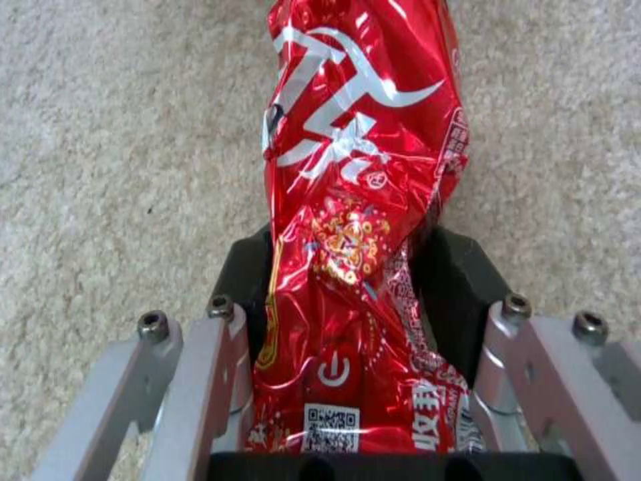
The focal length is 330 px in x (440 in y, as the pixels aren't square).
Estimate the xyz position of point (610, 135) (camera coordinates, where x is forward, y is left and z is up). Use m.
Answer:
(0.119, -0.106, 0.029)

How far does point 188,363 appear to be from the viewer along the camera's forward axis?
0.07 m

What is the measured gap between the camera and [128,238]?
6.01 inches

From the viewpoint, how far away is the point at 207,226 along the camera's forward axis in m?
0.14

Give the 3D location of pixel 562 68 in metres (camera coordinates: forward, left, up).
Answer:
(0.129, -0.096, 0.052)

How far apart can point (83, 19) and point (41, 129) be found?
5.8 cm

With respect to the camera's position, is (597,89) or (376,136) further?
(597,89)

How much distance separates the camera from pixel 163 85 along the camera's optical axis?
0.17m

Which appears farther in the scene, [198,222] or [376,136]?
[198,222]

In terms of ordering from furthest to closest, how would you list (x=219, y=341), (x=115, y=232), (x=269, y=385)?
1. (x=115, y=232)
2. (x=269, y=385)
3. (x=219, y=341)

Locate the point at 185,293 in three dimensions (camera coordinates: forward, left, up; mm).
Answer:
(140, 58, -17)

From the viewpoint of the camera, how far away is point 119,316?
14.4 centimetres

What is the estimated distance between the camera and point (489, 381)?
0.281 ft

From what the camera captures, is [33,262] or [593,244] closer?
[593,244]

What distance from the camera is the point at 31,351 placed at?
0.15m

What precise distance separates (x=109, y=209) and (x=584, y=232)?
0.20 meters

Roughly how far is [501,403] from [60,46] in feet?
0.86

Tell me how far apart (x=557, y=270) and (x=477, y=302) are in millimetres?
50

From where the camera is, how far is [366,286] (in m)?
0.09

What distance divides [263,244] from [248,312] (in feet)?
0.08

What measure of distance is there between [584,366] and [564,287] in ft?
0.19

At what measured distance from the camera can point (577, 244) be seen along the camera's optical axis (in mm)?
113

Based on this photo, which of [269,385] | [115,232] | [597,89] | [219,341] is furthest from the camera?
[115,232]
